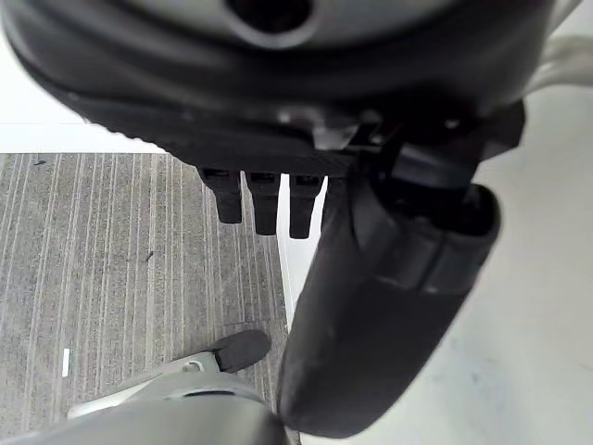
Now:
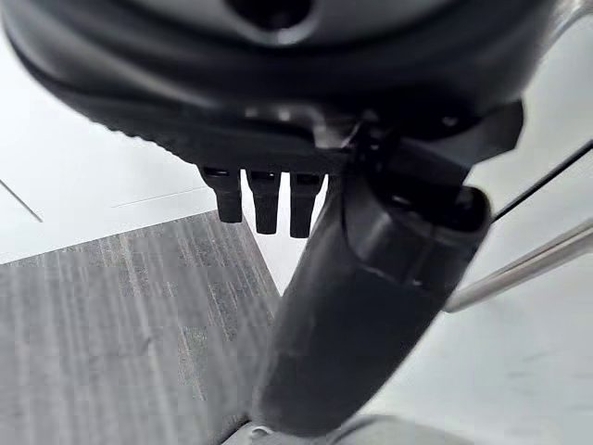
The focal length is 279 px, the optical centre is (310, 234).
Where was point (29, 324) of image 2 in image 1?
[58, 211]
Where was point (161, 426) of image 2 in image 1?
[143, 327]
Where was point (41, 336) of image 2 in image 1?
[65, 224]
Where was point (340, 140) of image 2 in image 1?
on the gripper
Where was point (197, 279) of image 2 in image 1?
[207, 213]
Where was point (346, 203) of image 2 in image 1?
on the gripper
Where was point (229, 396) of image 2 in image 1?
[206, 321]
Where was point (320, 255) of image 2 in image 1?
on the gripper
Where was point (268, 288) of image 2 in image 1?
[267, 240]
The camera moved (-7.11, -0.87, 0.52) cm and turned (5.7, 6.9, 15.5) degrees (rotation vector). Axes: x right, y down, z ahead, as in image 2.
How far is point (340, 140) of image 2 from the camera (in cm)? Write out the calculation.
Same point in image 1: it moves with the camera, so can't triangulate
Estimated depth ≈ 6.0 cm
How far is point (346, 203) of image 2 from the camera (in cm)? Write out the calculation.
Same point in image 1: it moves with the camera, so can't triangulate
Estimated depth ≈ 5.7 cm
